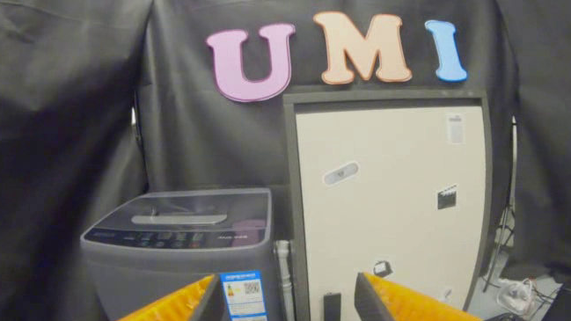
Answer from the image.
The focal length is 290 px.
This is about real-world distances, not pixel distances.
The straight-line distance between the spot at pixel (108, 59) and the spot at pixel (109, 100) is 127 mm.
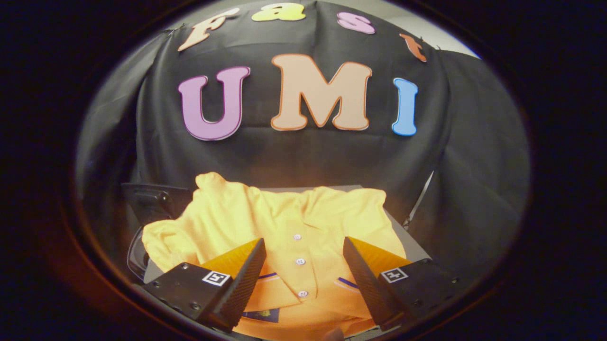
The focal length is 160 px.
The straight-line distance between the thin pale rod at pixel (419, 199) and the spot at pixel (384, 178) is 384 mm.
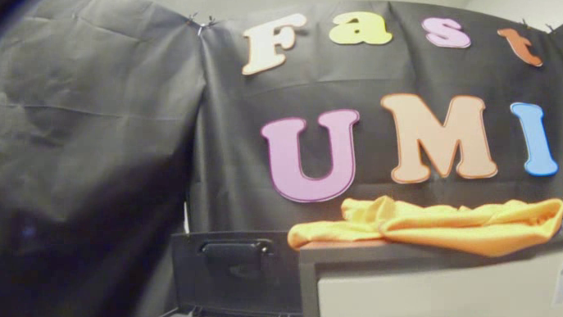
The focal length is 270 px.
The straight-line distance between the spot at pixel (315, 83) and the spot at pixel (270, 144) is 267 mm.
